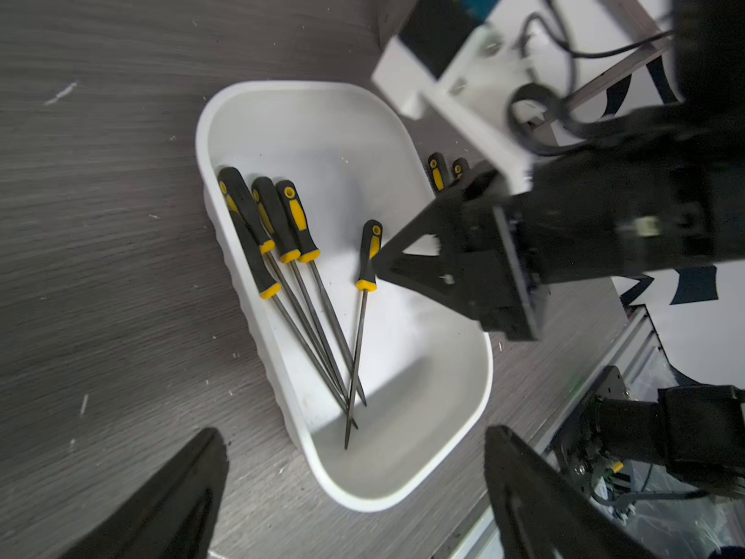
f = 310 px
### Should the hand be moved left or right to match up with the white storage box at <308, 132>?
left

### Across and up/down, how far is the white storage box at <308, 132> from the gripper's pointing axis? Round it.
left: 0.03m / up: 0.07m

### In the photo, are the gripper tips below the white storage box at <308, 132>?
yes

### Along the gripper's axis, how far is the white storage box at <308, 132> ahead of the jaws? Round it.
0.21m

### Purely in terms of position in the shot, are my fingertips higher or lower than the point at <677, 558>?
higher

